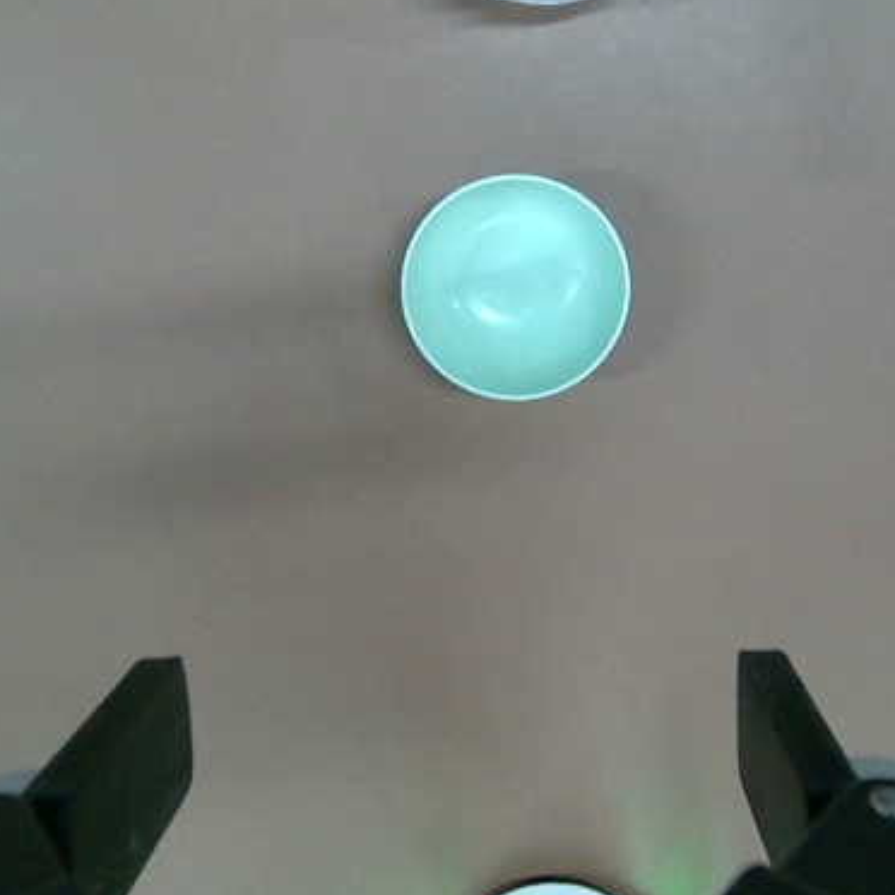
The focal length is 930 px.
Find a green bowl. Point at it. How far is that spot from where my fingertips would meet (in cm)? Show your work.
Where the fingertips would meet: pixel (464, 670), depth ≈ 16.4 cm
Green bowl: pixel (516, 277), depth ≈ 58.1 cm
Ahead = object depth - fingertip depth = 58.1 - 16.4 = 41.7 cm
Right of the fingertips ≈ 0.5 cm
Down from the fingertips ≈ -9.3 cm
Straight-line distance = sqrt(ahead^2 + right^2 + down^2) = sqrt(41.7^2 + 0.5^2 + (-9.3)^2) = 42.7 cm
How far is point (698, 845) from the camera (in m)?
0.671
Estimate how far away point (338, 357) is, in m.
0.602
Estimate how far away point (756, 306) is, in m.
0.595
